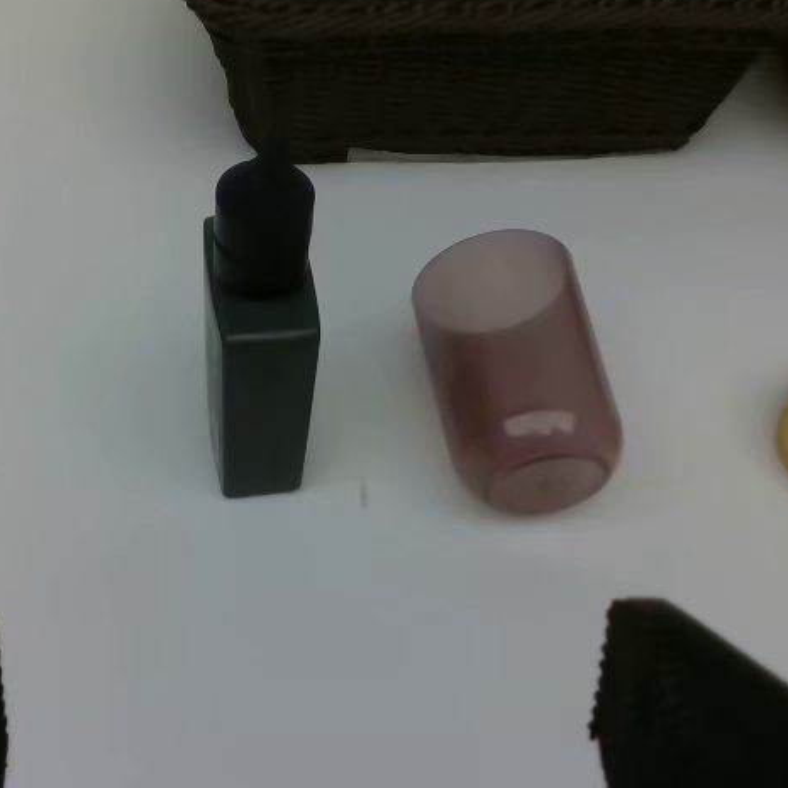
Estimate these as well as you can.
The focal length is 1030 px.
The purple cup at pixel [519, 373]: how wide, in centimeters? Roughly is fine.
6 cm.
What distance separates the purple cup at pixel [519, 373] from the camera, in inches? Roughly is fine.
15 in.
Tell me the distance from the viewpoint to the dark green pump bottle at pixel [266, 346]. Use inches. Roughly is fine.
13 in.
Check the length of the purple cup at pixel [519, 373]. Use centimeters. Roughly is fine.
11 cm.
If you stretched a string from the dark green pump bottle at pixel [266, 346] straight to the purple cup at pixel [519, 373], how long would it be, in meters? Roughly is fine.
0.11 m.
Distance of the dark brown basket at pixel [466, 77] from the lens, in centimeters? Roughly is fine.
48 cm.
